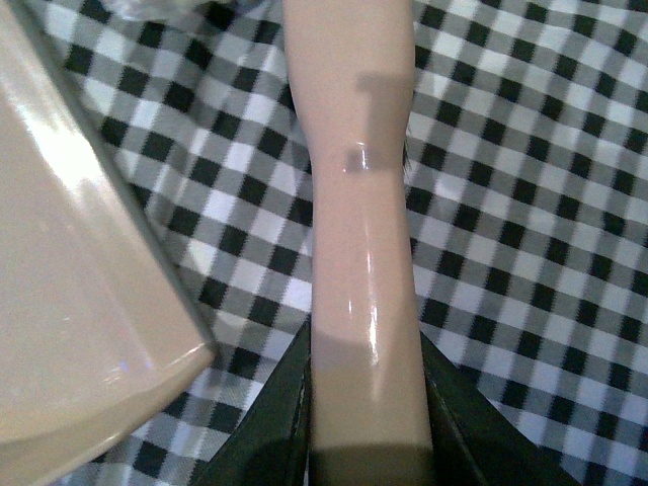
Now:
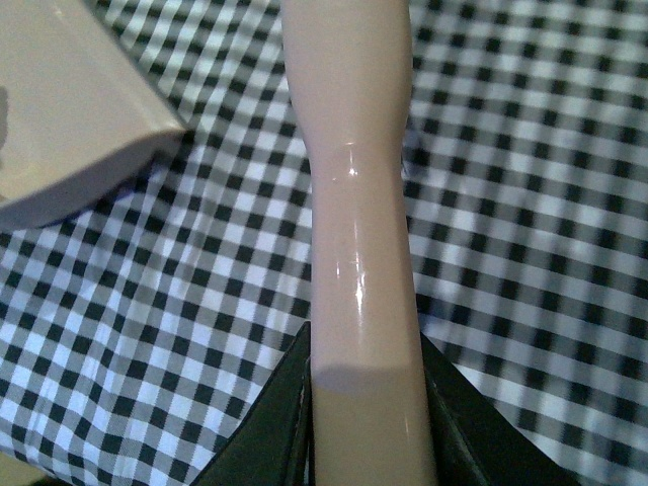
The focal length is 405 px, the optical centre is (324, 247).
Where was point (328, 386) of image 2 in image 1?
moved
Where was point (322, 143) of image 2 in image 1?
moved
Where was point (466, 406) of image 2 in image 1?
on the gripper
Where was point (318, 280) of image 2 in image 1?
moved
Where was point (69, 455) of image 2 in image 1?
out of view
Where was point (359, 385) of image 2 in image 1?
moved
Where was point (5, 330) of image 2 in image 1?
out of view
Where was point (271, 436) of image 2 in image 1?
on the gripper
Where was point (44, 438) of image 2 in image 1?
out of view
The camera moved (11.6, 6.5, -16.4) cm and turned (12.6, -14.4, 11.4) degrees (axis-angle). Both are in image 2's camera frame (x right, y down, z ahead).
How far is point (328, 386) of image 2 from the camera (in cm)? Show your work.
Match in image 1: it moved, so can't triangulate
Depth ≈ 8.0 cm
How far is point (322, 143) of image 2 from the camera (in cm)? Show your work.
Match in image 1: it moved, so can't triangulate
Depth ≈ 10.3 cm
